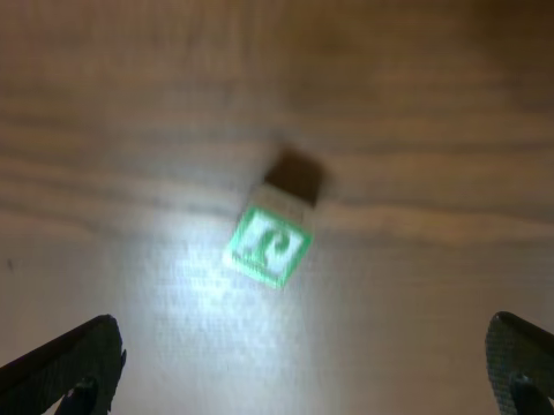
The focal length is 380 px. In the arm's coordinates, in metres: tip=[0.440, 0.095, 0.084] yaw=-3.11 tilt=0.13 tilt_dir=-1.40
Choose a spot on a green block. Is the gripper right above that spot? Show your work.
Green block: at (269, 243)
Where the gripper would land: (301, 245)
Gap right in the image ≈ -0.013 m
Gap up in the image ≈ 0.000 m
Image right, in the arm's axes = (cos(yaw), sin(yaw)) = (cos(-3.11), sin(-3.11)) = (-1.000, -0.032)
Image up, in the arm's axes = (-sin(yaw), cos(yaw)) = (0.032, -1.000)
Move = gap right × image right + gap up × image up = -0.013 × (-1.000, -0.032) + 0.000 × (0.032, -1.000) = (0.013, 0.000) m
New position = tip + move = (0.440, 0.095) + (0.013, 0.000) = (0.453, 0.095) m
Length of the move = √(0.013² + 0.000²) = 0.013 m
Lined up (within 0.02 m)? 0.013 < 0.02, so yes
